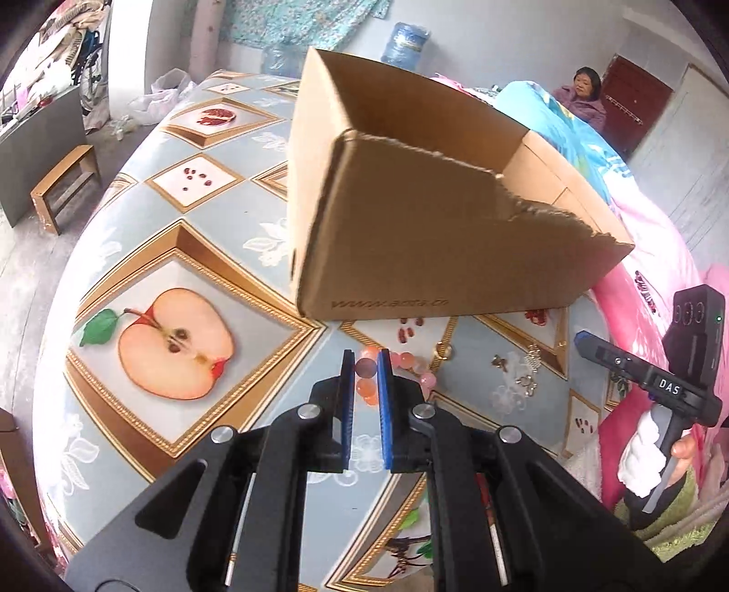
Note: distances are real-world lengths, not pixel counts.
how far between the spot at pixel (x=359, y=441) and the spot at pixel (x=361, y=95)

About 298 millimeters.

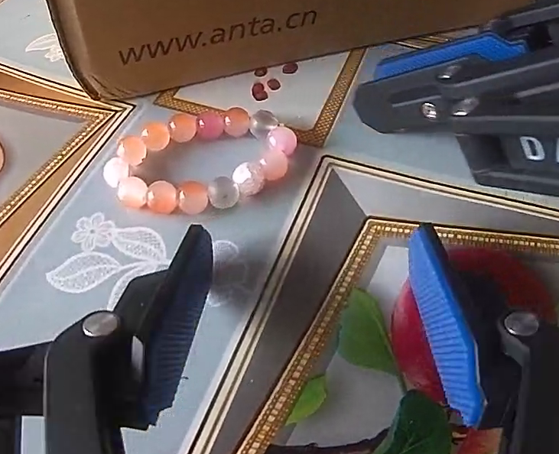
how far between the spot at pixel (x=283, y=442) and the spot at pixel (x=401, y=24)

About 168 millimeters.

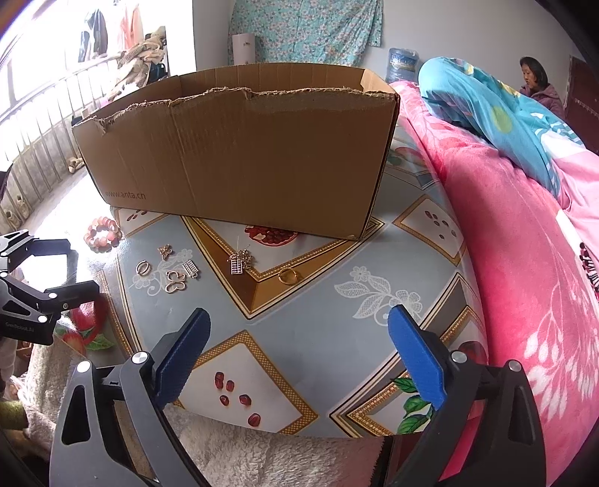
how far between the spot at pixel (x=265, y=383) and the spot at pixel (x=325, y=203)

About 122 millimeters.

